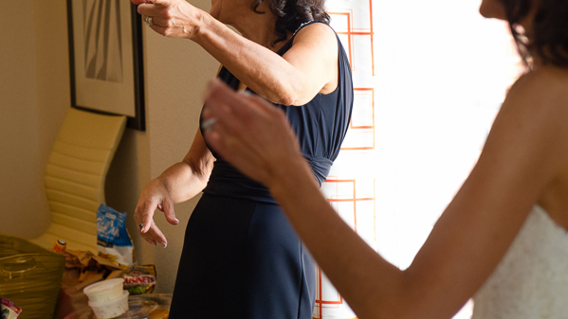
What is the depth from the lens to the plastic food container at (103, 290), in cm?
293.9
